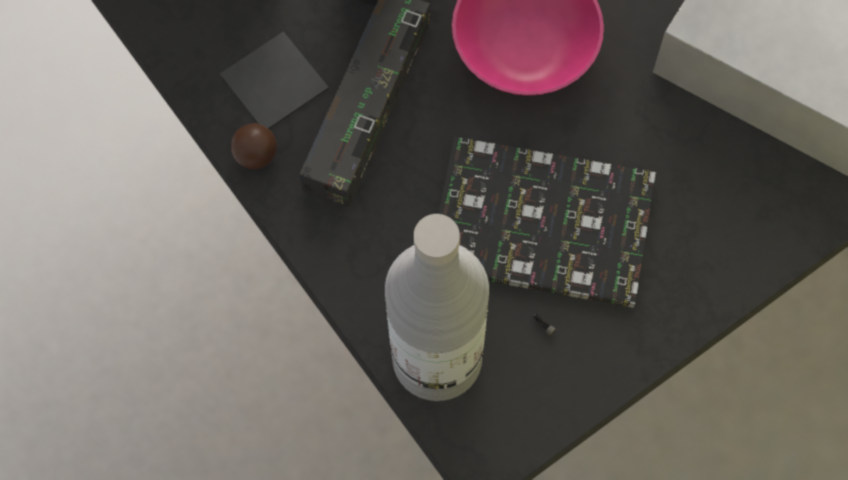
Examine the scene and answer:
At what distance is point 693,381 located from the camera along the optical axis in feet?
6.148

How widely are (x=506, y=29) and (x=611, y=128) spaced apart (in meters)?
0.134

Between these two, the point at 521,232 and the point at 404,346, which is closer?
the point at 404,346

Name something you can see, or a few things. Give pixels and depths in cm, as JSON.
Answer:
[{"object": "box", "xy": [365, 100], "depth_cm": 129.8}, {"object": "book", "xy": [550, 219], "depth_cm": 128.9}]

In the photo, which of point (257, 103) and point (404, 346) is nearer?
point (404, 346)

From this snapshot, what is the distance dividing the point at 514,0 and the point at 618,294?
11.62 inches

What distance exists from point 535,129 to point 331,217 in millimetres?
199

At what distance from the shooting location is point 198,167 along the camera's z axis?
1979mm

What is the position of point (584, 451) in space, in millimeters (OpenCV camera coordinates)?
(199, 262, 1845)

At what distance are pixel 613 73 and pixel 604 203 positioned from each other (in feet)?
0.433

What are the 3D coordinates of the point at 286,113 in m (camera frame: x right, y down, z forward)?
(-0.123, -0.113, 1.337)

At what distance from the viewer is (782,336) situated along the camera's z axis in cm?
189.3

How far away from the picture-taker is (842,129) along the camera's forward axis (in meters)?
1.250

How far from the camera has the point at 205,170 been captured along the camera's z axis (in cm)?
197.8

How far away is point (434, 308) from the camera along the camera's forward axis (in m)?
1.048

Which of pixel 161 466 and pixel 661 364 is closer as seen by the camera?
pixel 661 364

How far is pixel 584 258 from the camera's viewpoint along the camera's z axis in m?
1.277

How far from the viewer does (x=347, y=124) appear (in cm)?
129.1
